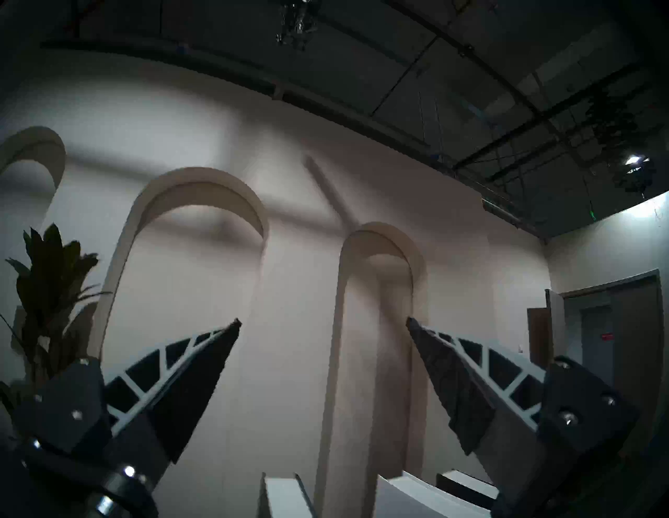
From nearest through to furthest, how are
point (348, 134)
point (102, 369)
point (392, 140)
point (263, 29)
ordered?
point (102, 369) < point (348, 134) < point (392, 140) < point (263, 29)

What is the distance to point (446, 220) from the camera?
2296 mm

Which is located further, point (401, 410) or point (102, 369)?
point (401, 410)

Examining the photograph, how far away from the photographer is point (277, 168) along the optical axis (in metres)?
1.73

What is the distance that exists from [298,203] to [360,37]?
8.991 feet

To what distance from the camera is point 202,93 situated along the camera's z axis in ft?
5.41

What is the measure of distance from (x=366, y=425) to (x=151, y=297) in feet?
5.33

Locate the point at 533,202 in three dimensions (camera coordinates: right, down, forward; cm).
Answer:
(398.8, -106.4, 440.5)

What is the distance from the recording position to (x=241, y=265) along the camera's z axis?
5.358 feet

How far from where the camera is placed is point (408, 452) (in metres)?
1.68

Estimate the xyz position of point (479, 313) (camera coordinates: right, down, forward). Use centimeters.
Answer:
(134.3, 49.5, 213.2)

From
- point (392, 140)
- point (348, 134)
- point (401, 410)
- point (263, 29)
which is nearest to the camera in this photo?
point (401, 410)

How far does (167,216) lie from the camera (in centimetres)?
153.5

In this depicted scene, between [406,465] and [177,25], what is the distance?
211.18 inches

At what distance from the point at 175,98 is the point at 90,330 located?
60.73 inches

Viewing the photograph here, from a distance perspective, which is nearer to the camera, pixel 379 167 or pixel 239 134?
pixel 239 134

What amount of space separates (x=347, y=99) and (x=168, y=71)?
9.159ft

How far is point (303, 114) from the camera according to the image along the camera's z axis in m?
1.96

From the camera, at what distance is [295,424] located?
1326 mm

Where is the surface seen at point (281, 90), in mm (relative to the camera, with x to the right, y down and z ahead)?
(-357, -1278, 1834)

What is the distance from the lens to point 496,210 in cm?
300.6

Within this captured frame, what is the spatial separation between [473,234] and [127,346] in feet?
9.50
